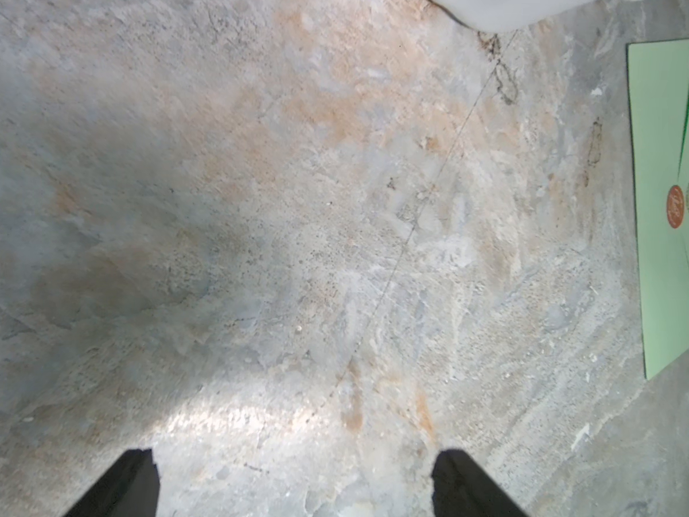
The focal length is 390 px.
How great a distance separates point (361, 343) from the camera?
0.173m

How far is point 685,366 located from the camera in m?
0.348

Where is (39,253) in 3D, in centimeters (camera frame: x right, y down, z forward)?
(-9.3, -0.1, 10.5)

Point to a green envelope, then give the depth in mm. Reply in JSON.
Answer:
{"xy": [665, 194], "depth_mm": 308}

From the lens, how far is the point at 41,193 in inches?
4.11

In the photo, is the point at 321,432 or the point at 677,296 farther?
the point at 677,296

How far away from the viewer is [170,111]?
0.400ft

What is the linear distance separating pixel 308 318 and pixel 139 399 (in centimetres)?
6.7

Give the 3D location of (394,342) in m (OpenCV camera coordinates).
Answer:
(0.022, 0.036, 0.184)

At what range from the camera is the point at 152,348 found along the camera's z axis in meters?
0.125

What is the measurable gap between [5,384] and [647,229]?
0.370 metres

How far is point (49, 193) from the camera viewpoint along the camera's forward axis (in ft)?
0.346

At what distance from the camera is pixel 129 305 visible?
12.0cm

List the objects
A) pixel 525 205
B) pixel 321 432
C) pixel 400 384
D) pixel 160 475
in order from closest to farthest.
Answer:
pixel 160 475 → pixel 321 432 → pixel 400 384 → pixel 525 205

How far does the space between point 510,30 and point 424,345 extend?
0.146 m

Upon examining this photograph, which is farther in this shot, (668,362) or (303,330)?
(668,362)

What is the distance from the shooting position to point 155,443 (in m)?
0.128

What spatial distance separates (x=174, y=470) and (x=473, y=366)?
15.1 centimetres
